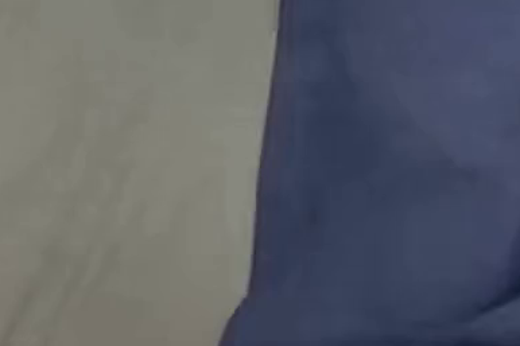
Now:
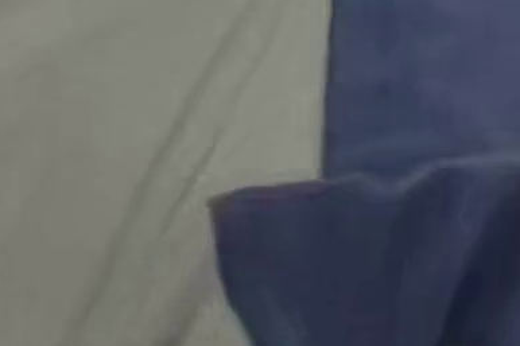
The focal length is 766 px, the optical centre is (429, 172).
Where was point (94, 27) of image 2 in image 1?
out of view
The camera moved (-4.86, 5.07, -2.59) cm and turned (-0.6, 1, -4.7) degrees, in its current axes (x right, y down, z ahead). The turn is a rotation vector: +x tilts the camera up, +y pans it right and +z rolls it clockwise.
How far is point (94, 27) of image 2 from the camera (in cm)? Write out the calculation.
In image 1: out of view, so can't triangulate
Depth ~ 24.5 cm
